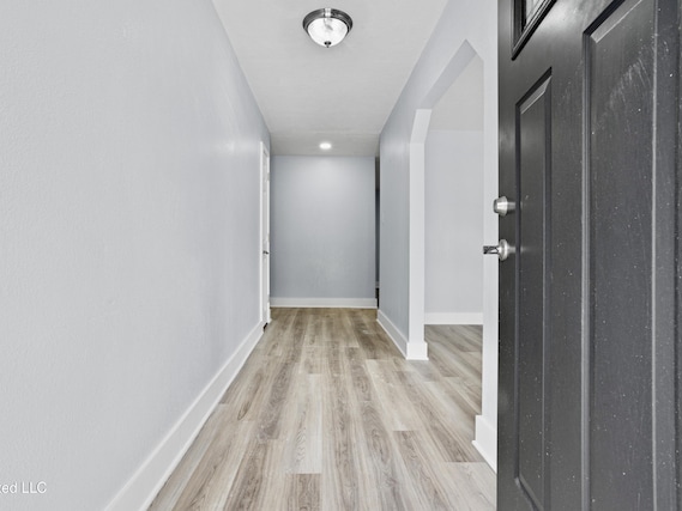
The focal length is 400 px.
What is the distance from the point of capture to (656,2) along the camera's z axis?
478 millimetres

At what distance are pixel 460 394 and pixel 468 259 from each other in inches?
107

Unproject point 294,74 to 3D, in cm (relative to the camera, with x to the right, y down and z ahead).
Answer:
(-37, -141, 313)

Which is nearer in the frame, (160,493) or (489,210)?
(160,493)

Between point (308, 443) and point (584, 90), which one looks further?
point (308, 443)

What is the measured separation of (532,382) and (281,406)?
1.60m

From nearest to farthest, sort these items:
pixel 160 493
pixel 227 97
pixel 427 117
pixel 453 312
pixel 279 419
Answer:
pixel 160 493 → pixel 279 419 → pixel 227 97 → pixel 427 117 → pixel 453 312

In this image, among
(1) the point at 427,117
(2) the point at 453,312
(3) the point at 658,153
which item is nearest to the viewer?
(3) the point at 658,153

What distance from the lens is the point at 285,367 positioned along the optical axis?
2.87 meters

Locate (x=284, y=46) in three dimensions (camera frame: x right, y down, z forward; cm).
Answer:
(-38, -139, 266)

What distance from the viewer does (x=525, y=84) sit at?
87 cm

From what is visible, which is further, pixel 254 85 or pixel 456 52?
pixel 254 85

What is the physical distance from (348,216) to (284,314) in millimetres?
1787

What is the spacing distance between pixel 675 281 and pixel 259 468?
1484 mm

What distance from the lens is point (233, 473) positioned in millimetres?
1489

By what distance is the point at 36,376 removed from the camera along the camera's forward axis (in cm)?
81

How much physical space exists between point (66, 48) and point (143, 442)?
115cm

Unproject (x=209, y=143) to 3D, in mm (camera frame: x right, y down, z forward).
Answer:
(-684, -583, 2057)

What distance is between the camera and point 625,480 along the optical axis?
1.75 ft

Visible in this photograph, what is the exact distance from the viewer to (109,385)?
1.09m

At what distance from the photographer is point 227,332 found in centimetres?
247

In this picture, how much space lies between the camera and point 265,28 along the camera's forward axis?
243 cm

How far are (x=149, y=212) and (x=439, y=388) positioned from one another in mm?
1966
